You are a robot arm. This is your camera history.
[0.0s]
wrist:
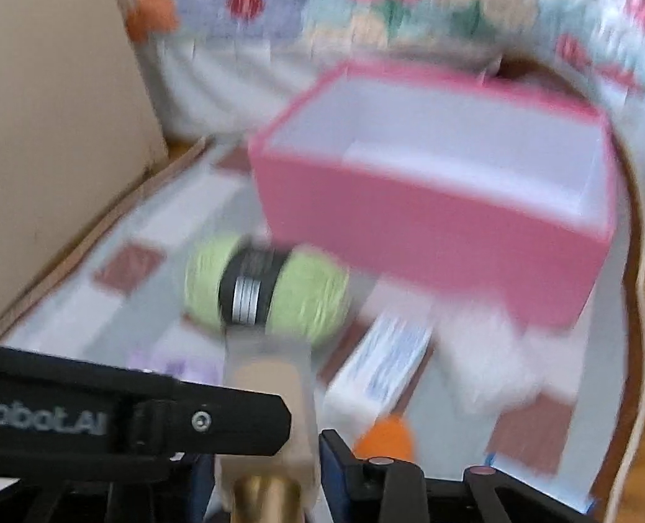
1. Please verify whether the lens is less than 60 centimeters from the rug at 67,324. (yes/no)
yes
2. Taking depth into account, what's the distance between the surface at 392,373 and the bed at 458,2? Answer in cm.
39.5 centimeters
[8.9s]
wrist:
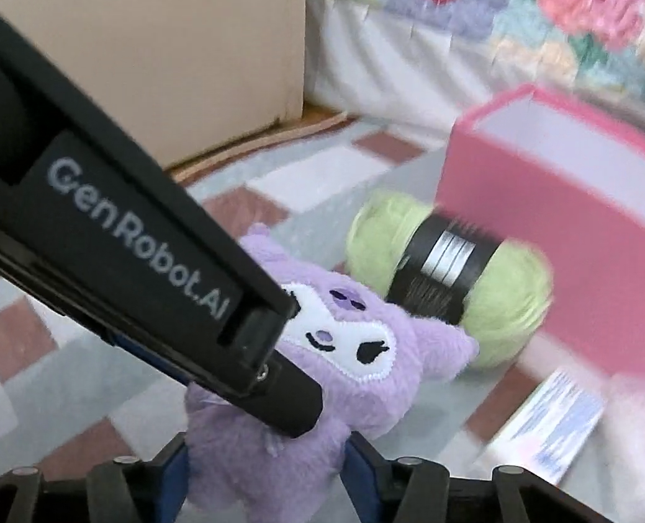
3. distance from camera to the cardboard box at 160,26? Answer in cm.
33.5 centimeters
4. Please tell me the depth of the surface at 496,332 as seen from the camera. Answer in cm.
22.5 centimeters
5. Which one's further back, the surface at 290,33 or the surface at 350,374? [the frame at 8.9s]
the surface at 290,33
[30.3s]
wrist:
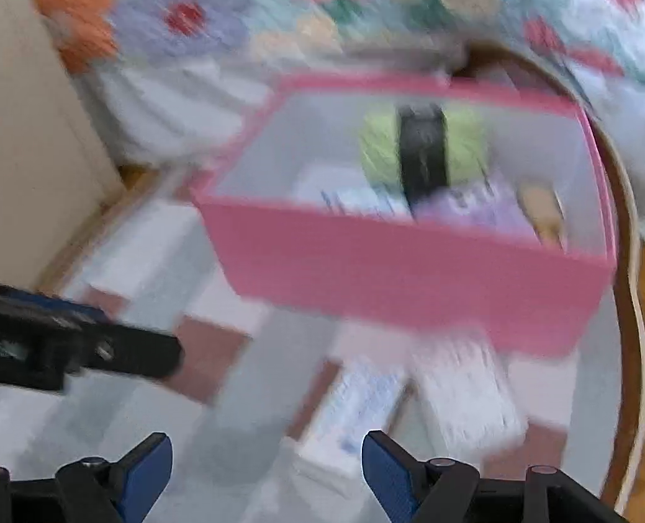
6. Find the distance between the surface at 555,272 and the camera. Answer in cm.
24.3 centimeters
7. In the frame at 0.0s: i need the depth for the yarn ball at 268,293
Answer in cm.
28.5 centimeters
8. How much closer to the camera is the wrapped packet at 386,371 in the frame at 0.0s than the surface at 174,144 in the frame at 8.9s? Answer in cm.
10.6 centimeters
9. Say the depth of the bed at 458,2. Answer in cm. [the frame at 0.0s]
42.8 centimeters
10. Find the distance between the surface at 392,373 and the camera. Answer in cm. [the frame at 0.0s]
30.1 centimeters
